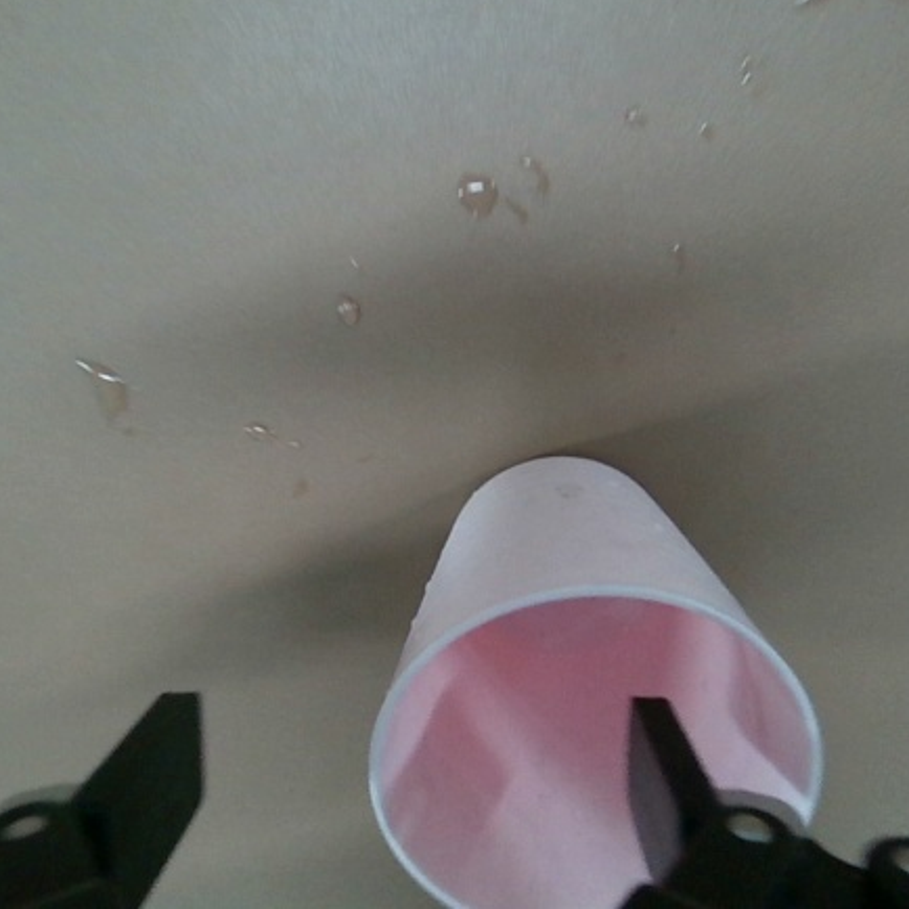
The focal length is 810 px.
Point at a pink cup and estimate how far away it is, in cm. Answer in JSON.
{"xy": [472, 778], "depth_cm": 16.9}
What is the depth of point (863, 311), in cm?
19.3
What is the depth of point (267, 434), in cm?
20.5
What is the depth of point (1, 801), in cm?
24.3
